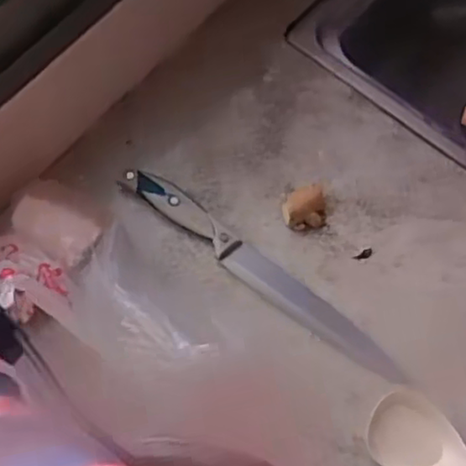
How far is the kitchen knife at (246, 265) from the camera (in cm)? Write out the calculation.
Opposite edges: (126, 171), (406, 385)
Physical size across the view: about 32.1 cm
Size in the image = sqrt((406 - 126)^2 + (385 - 171)^2) = 352 px
Focal length: about 670 px
Distance = focal length * physical size / size in the image = 670 * 32.1 / 352 = 61.1 cm
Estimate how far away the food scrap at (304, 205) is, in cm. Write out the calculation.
Opposite edges: (304, 186), (304, 232)
Physical size across the view: about 4.3 cm
Size in the image = 232 - 186 = 46 px
Distance = focal length * physical size / size in the image = 670 * 4.3 / 46 = 62.6 cm
